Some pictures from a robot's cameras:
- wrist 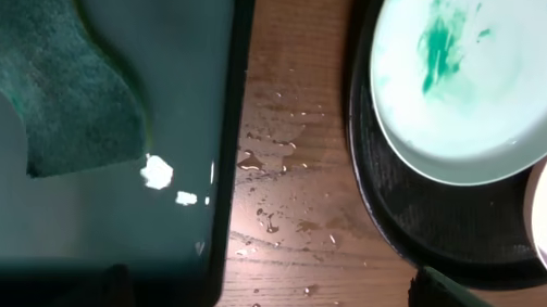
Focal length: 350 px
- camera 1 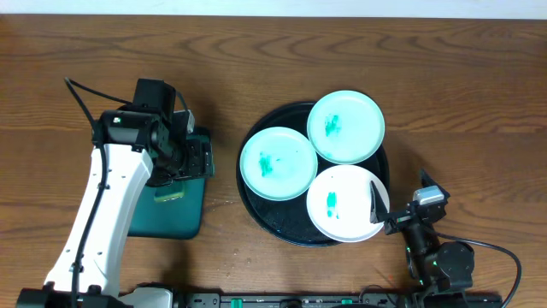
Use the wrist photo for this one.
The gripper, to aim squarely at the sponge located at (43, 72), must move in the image up.
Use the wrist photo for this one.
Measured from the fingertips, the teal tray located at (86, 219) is 18.5 centimetres away.
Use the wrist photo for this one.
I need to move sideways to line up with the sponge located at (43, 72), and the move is 11.5 centimetres to the left.
